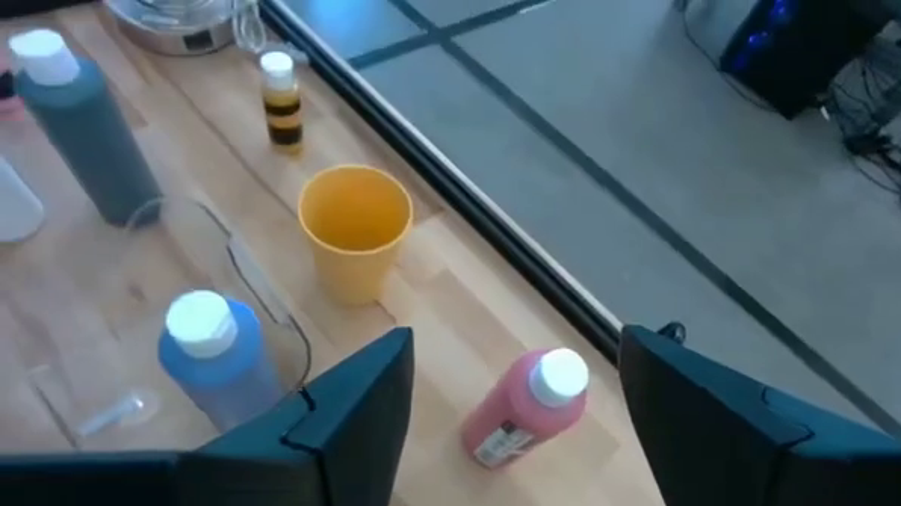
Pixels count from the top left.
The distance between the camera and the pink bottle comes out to 11 inches.
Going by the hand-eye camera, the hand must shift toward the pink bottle down.
